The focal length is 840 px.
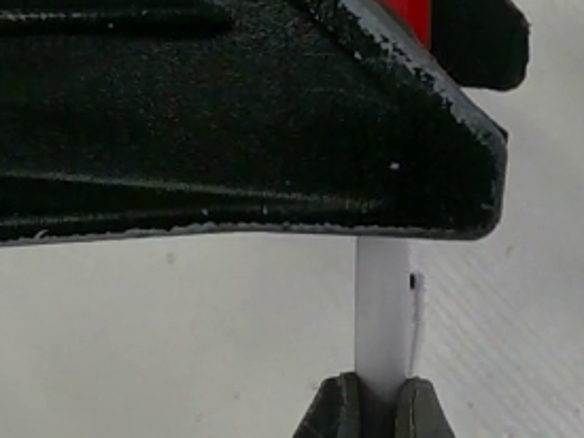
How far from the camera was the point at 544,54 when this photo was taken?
289mm

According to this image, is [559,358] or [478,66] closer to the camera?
[478,66]

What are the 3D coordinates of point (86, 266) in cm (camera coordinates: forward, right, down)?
(38.8, -9.2, 2.2)

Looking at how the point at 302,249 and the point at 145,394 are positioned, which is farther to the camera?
the point at 145,394

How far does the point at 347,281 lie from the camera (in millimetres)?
321

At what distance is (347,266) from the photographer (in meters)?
0.322

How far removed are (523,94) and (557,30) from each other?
25 mm

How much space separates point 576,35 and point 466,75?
0.161 metres

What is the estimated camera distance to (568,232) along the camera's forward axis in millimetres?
280

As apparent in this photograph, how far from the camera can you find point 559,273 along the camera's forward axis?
0.281m

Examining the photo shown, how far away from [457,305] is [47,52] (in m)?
0.228

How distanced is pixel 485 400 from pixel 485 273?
4.6 cm

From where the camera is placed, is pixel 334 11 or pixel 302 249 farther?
pixel 302 249

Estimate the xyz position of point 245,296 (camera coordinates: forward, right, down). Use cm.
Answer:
(34.5, -1.8, 3.2)

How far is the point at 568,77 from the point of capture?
0.284 meters

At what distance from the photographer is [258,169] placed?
9.3cm

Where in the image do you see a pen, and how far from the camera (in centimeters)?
(383, 298), 13.5 centimeters

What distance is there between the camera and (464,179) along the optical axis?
3.54 inches
